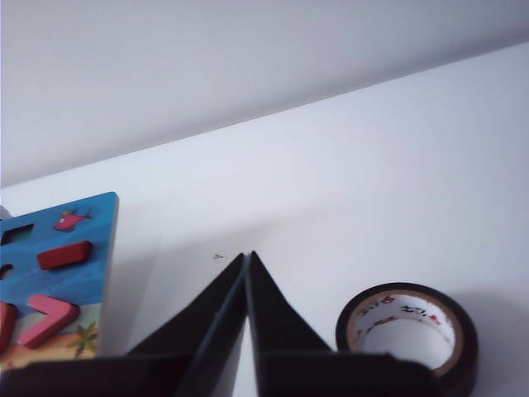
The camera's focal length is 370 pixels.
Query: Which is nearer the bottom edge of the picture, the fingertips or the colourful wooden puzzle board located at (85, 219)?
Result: the fingertips
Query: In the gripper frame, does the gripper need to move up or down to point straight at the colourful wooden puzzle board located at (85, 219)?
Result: down
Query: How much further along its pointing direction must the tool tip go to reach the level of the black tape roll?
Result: 87 millimetres
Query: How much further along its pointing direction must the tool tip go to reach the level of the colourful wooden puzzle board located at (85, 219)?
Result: 172 millimetres
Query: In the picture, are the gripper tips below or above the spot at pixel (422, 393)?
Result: above
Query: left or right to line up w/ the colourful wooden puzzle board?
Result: left
